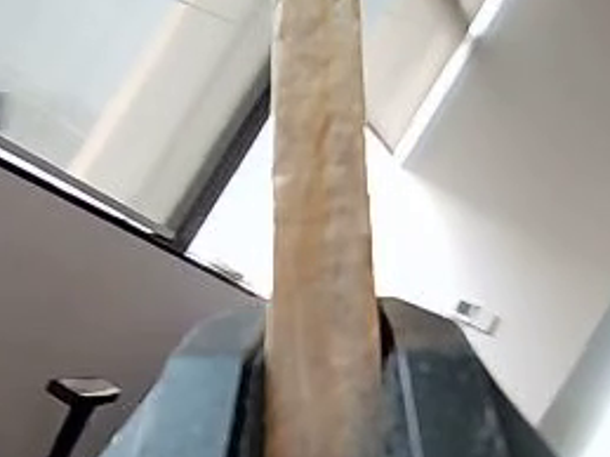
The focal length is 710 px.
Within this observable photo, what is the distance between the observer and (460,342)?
0.08 metres

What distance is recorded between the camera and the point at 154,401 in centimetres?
7.3

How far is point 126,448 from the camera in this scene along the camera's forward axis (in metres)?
0.07

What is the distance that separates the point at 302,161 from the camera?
88 millimetres

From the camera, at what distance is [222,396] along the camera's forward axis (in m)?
0.07

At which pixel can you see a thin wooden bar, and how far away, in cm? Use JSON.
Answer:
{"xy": [314, 93], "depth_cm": 9.2}

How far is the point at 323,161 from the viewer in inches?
3.44

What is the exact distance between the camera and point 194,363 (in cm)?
7.7

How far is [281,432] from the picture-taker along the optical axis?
7.6 cm

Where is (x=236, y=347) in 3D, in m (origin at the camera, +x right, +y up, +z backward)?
(-0.008, -0.013, -0.079)

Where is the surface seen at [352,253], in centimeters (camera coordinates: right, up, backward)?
(0.5, -0.3, -8.2)
